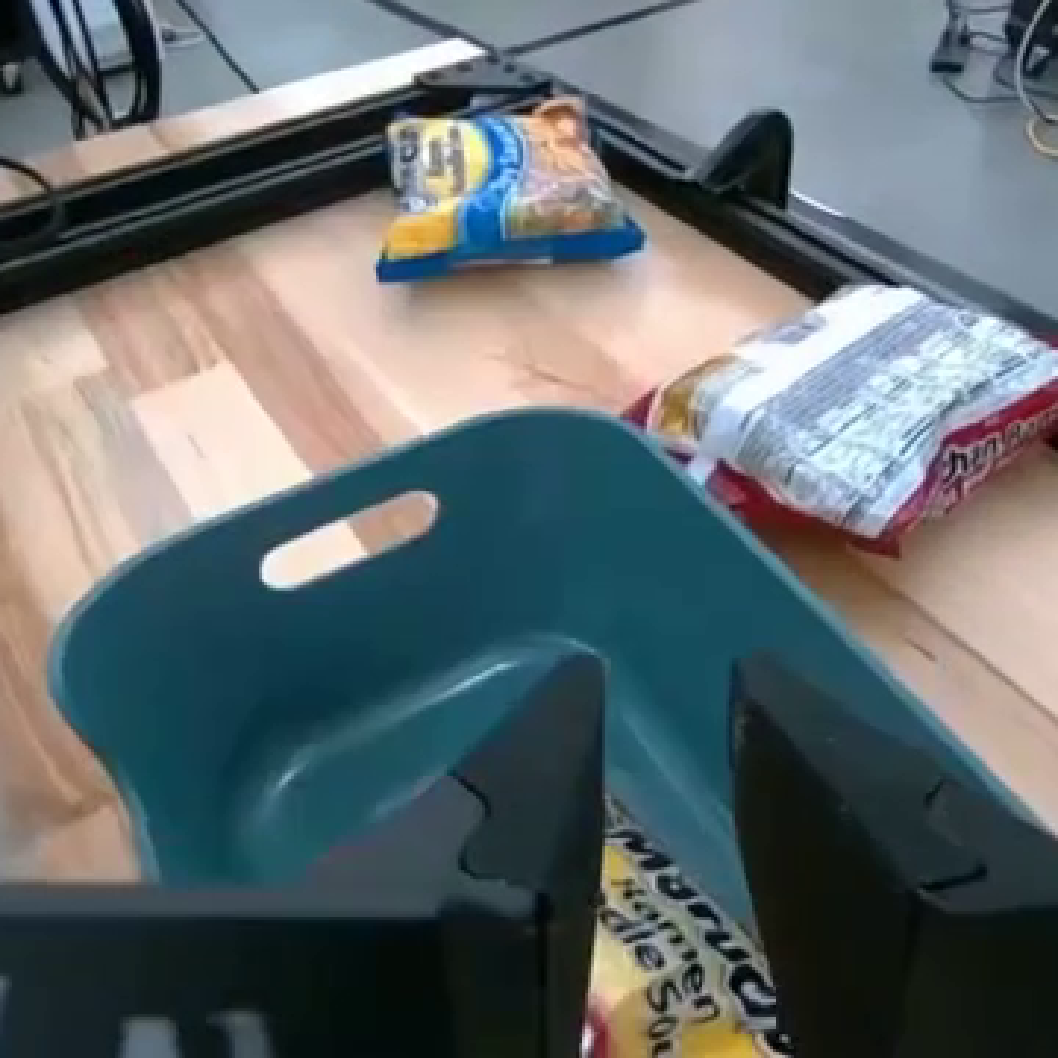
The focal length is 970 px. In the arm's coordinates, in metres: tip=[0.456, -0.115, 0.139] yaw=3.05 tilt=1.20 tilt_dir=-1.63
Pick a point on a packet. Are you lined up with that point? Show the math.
Packet: at (659, 938)
Spot straight below the gripper: below the picture
Error right in the picture ≈ -0.003 m
Error up in the picture ≈ 0.021 m
Picture right, in the arm's axes = (cos(yaw), sin(yaw)) = (cos(3.05), sin(3.05)) = (-0.996, 0.091)
Picture up, in the arm's axes = (-sin(yaw), cos(yaw)) = (-0.091, -0.996)
Move = error right × picture right + error up × picture up = -0.003 × (-0.996, 0.091) + 0.021 × (-0.091, -0.996) = (0.001, -0.021) m
Target = tip + move = (0.456, -0.115) + (0.001, -0.021) = (0.457, -0.136) m
Distance to move = √(0.001² + (-0.021)²) = 0.021 m
Lined up (within 0.02 m)? 0.021 ≥ 0.02, so no
